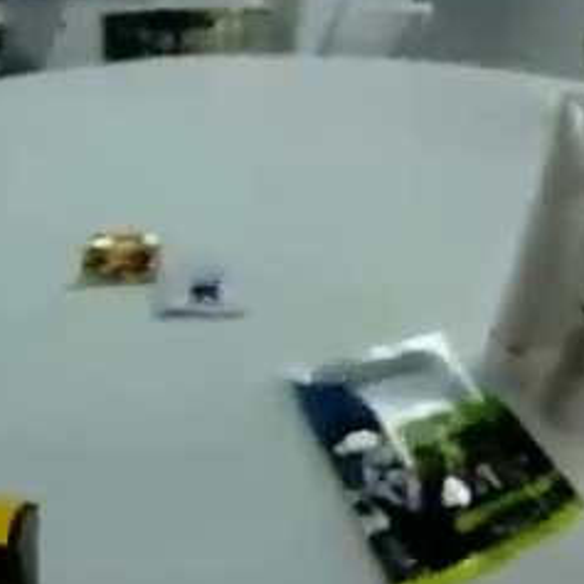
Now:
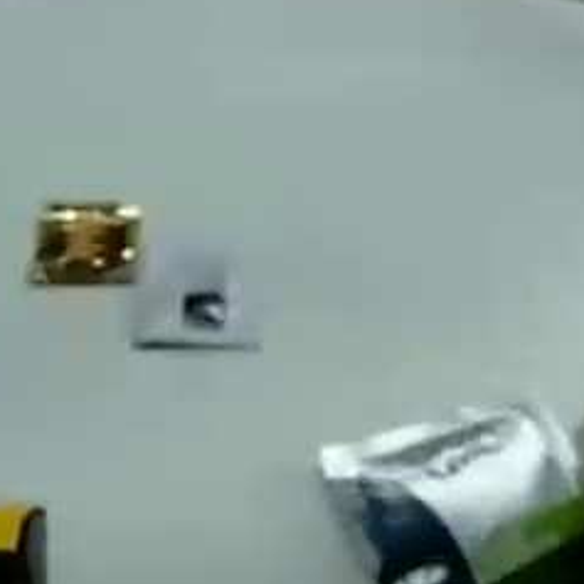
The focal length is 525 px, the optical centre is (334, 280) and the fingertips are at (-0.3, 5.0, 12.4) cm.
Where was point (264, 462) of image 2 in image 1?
[246, 376]
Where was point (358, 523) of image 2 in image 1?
[311, 407]
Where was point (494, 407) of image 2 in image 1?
[416, 342]
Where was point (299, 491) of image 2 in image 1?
[269, 392]
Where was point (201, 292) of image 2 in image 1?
[204, 284]
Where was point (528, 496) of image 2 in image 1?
[440, 395]
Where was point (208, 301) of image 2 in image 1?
[208, 290]
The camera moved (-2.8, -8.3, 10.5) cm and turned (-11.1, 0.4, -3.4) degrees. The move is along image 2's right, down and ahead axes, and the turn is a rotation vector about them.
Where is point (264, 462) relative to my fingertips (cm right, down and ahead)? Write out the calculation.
Same point in image 1: (246, 376)
Lens distortion: small
With the camera's turn undone = (246, 376) rotated by (11.1, -0.4, 3.4) degrees = (241, 268)
Disparity in y = 268 - 462 = -194 px
Pixels from centre = 268 - 280 = -12 px
Depth = (focal length × move down - pixels from centre × move ahead) / disparity = (525 × (-8.3) - (-12) × 10.5) / (-194) = (-4357.5 - (-126)) / (-194) = -4231.5 / (-194) = 21.8 cm
Right of the camera ≈ -3.0 cm
Down from the camera ≈ 7.9 cm
From the fingertips = (right, down, depth) - fingertips = (-3.0, 7.9, 21.8) - (-0.3, 5.0, 12.4) = (-2.7, 2.9, 9.4) cm
Between the fingers? no
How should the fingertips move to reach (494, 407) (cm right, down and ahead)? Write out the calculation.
Same point in image 1: (416, 342)
Lens distortion: small
With the camera's turn undone = (416, 342) rotated by (11.1, -0.4, 3.4) degrees = (411, 245)
Disparity in y = 245 - 407 = -162 px
Pixels from centre = 245 - 280 = -35 px
Depth = (focal length × move down - pixels from centre × move ahead) / disparity = (525 × (-8.3) - (-35) × 10.5) / (-162) = (-4357.5 - (-367.5)) / (-162) = -3990 / (-162) = 24.6 cm
Right of the camera ≈ 7.9 cm
Down from the camera ≈ 6.3 cm
From the fingertips = (right, down, depth) - fingertips = (7.9, 6.3, 24.6) - (-0.3, 5.0, 12.4) = (8.2, 1.3, 12.2) cm
Between the fingers? no
